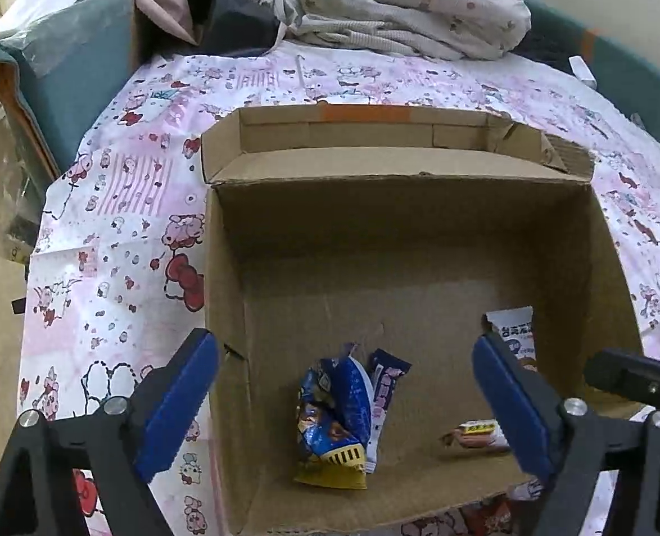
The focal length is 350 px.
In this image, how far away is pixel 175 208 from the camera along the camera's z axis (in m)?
0.358

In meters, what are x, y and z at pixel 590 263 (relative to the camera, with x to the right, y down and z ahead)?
(0.209, 0.001, 0.223)

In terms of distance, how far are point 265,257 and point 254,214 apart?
63 millimetres

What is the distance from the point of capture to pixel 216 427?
0.137 m

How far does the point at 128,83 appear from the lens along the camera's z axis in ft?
1.837

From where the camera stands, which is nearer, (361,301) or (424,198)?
(424,198)

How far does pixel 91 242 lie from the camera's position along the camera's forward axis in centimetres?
31.5

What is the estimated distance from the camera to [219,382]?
0.157m

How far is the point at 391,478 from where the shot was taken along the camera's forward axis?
0.194 metres

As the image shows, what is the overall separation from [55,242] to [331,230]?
0.332m

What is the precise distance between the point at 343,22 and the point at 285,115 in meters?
0.626

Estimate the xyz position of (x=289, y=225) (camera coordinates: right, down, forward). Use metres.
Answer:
(-0.027, -0.028, 0.226)

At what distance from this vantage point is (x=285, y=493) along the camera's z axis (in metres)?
0.181

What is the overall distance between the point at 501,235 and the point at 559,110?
616 mm

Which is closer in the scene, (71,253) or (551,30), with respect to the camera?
(71,253)

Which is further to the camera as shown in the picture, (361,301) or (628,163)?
(628,163)

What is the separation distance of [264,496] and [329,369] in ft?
0.302

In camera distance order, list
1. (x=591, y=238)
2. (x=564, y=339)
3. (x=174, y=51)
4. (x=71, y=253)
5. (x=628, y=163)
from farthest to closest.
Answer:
(x=174, y=51) > (x=628, y=163) > (x=71, y=253) > (x=564, y=339) > (x=591, y=238)

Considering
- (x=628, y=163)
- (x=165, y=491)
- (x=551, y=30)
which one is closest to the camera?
(x=165, y=491)

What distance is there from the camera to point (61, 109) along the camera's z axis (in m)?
0.321

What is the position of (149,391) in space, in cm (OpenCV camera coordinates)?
(-4.7, 3.3, 7.8)

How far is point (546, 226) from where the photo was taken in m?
0.265

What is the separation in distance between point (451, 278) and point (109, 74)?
25.81 inches
